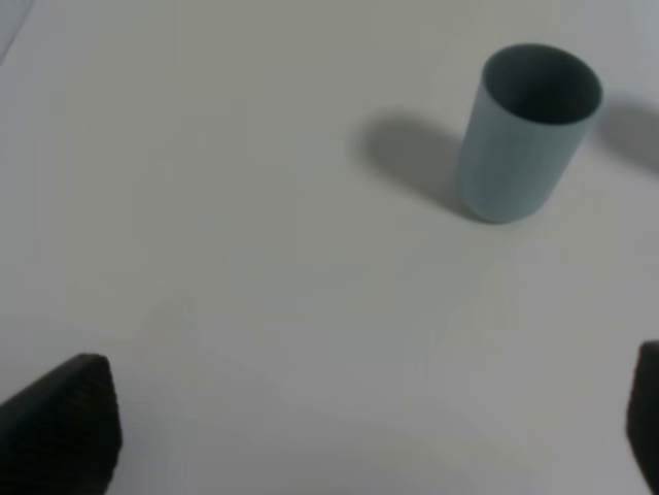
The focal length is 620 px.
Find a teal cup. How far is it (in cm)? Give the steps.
Pixel: (539, 98)
Edges: (477, 215), (560, 50)
Size in pixels = √((560 − 477)² + (215 − 50)²) = 185 px
True size ≈ 10.2 cm
Depth = focal length × true size ÷ size in pixels = 620 × 10.2 ÷ 185 = 34.2 cm
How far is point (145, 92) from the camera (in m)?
0.443
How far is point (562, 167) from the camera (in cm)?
35.7
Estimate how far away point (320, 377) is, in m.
0.315
